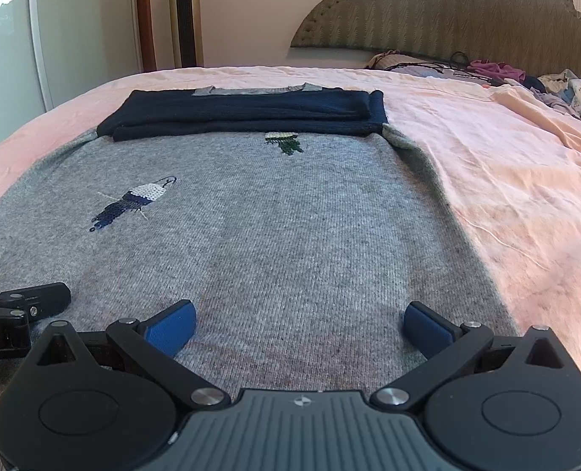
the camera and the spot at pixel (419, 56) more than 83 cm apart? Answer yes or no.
yes
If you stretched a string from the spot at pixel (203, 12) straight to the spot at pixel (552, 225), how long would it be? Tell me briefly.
~153.0 cm
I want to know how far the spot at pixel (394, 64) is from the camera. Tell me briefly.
About 99.3 cm.
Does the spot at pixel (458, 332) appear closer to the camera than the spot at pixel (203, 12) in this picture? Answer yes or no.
yes
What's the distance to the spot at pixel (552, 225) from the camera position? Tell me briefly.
Close to 17.6 cm.
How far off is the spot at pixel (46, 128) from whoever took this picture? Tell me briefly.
Roughly 41.4 cm.
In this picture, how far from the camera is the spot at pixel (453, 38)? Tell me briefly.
109.4 cm.
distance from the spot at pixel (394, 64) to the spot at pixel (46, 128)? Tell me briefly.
About 109.4 cm apart.
